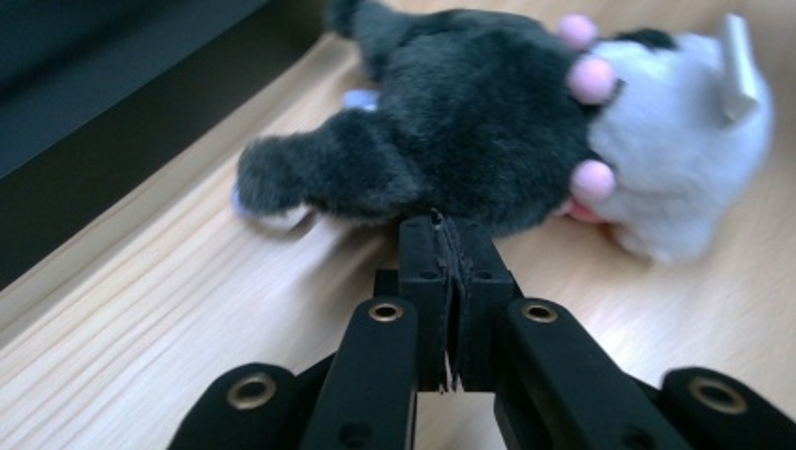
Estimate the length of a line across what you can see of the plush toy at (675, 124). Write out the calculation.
Real size ≈ 6.2 cm
Opposite edges: (657, 259), (688, 34)
Apparent size = √((688 − 657)² + (259 − 34)²) = 227 px
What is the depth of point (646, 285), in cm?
12.5
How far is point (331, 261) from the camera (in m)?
0.124
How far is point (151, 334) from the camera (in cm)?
11.1
